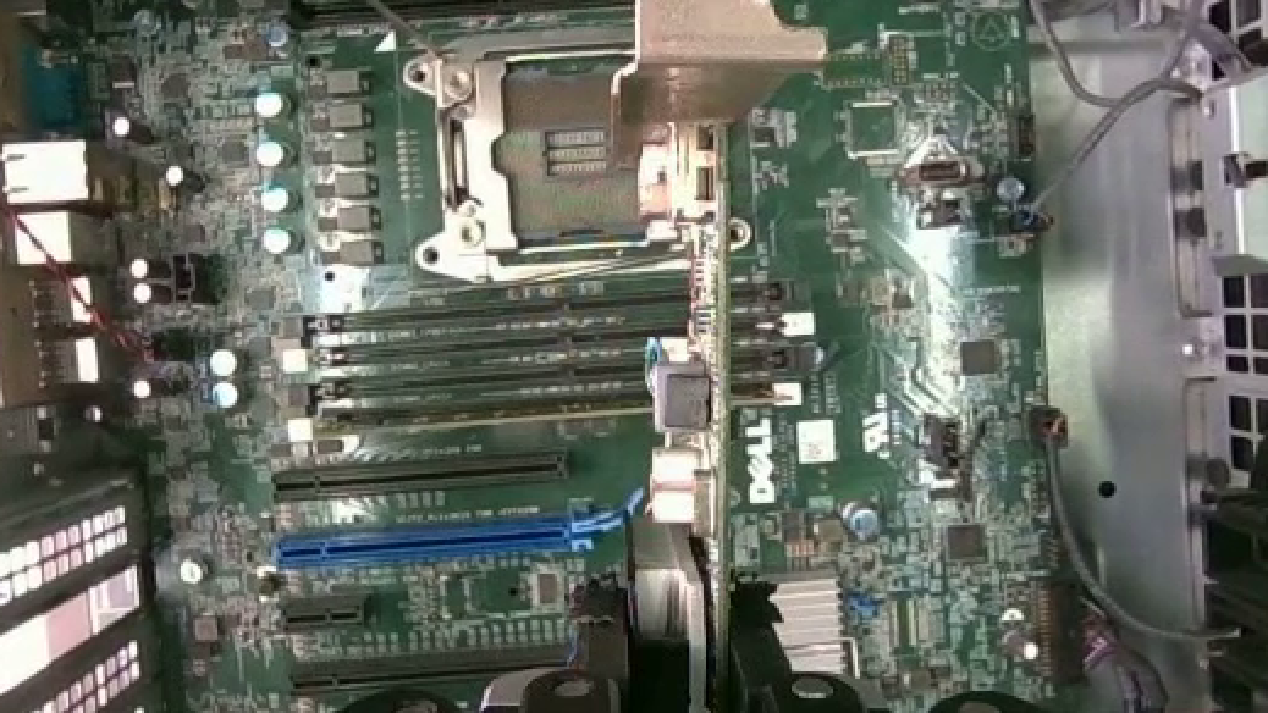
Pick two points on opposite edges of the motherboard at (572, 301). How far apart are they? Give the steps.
True size: about 28.0 cm
Edge pixels: (132, 335), (1036, 266)
Size in the image = sqrt((1036 - 132)^2 + (335 - 266)^2) = 907 px
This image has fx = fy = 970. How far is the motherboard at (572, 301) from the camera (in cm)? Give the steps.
Distance from the camera = focal length * true size / size in the image = 970 * 28.0 / 907 = 29.9 cm
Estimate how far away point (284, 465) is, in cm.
29.9
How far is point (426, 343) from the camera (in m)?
0.296
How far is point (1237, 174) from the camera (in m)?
0.223
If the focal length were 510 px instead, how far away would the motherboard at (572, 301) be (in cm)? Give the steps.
Distance from the camera = focal length * true size / size in the image = 510 * 28.0 / 907 = 15.7 cm
